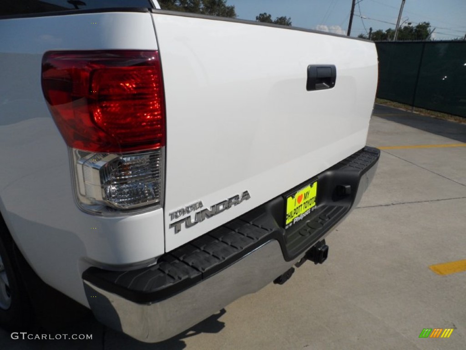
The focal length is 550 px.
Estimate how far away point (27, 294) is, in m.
2.29
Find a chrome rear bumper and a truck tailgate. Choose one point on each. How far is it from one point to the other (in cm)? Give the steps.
Chrome rear bumper: at (222, 278), depth ≈ 192.3 cm
Truck tailgate: at (252, 111), depth ≈ 204.2 cm
Offset across the image ≈ 60.5 cm
Depth offset = 204.2 − 192.3 = 11.9 cm
Distance = √(offset across the image² + depth offset²) = √(60.5² + 11.9²) = 61.7 cm
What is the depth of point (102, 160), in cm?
172.9
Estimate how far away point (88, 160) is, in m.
1.73
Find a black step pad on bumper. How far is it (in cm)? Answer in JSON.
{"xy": [243, 238], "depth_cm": 204.9}
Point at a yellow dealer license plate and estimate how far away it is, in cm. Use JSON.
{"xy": [300, 204], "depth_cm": 247.3}
